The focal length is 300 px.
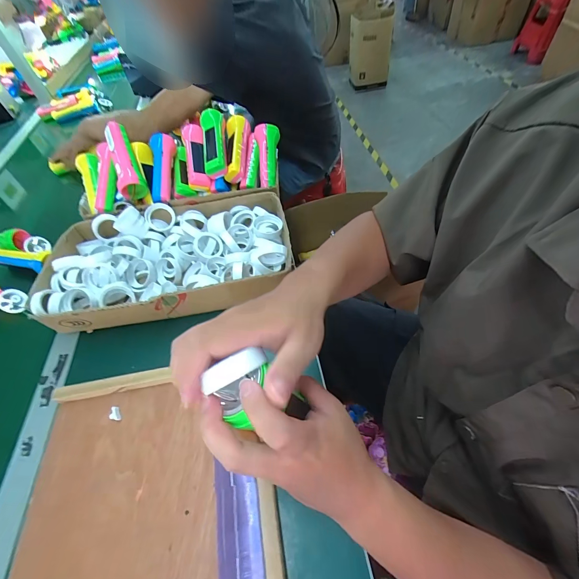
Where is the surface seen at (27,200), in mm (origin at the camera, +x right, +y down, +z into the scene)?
(-987, -336, 1126)

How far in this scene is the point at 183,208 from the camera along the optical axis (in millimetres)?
597

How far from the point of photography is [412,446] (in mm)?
449

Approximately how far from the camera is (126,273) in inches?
21.42

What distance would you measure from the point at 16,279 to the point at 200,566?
93.4 centimetres

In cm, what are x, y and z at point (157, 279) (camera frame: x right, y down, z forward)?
(-24.6, -1.9, 55.7)

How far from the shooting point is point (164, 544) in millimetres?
331

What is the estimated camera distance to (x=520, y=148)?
0.240 m

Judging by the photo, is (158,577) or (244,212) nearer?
(158,577)

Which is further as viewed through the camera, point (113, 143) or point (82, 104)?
point (82, 104)

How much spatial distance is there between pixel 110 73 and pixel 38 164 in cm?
62.3

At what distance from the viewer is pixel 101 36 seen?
5.730 feet

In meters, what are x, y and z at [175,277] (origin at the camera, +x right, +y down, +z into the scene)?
(-0.208, -0.022, 0.546)

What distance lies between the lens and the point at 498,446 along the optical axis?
0.892ft

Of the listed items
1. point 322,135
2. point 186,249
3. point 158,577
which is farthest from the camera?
point 322,135

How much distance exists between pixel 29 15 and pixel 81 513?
229.7 cm

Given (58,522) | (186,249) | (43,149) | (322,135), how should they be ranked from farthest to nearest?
(43,149)
(322,135)
(186,249)
(58,522)

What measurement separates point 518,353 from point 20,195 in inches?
59.91

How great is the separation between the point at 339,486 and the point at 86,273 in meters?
0.525

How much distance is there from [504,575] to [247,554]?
8.54 inches

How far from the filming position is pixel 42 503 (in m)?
0.366

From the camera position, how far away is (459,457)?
1.252 ft

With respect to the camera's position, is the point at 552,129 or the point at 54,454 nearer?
the point at 552,129
